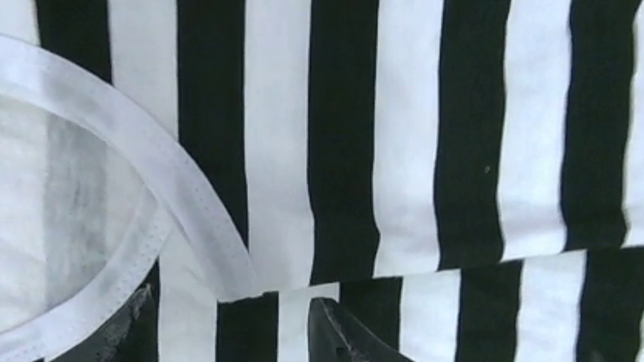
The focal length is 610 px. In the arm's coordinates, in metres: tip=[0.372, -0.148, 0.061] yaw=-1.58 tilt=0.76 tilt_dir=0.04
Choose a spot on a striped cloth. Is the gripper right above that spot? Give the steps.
Striped cloth: at (449, 82)
Where the gripper would land: (242, 277)
Offset right in the image: about 0.061 m
Offset up in the image: about 0.061 m
Image right, in the arm's axes = (cos(yaw), sin(yaw)) = (cos(-1.58), sin(-1.58)) = (-0.009, -1.000)
Image up, in the arm's axes = (-sin(yaw), cos(yaw)) = (1.000, -0.009)
Move = offset right * image right + offset up * image up = 0.061 * (-0.009, -1.000) + 0.061 * (1.000, -0.009) = (0.060, -0.062) m
New position = tip + move = (0.372, -0.148) + (0.060, -0.062) = (0.432, -0.210) m
Distance to move = sqrt(0.060^2 + (-0.062)^2) = 0.086 m
Lined up (within 0.02 m)? 0.086 >= 0.02, so no
